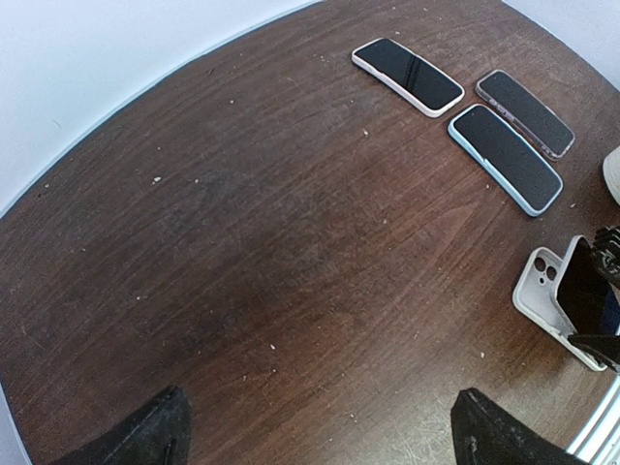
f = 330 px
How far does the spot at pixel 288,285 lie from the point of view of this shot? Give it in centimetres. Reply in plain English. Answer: The spot at pixel 288,285 is at a depth of 30.1 cm.
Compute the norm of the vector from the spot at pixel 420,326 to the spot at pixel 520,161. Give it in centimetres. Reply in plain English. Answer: Measured in 3D, the distance from the spot at pixel 420,326 to the spot at pixel 520,161 is 22.8 cm.
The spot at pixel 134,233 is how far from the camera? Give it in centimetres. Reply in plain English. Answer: The spot at pixel 134,233 appears at a camera distance of 32.8 cm.
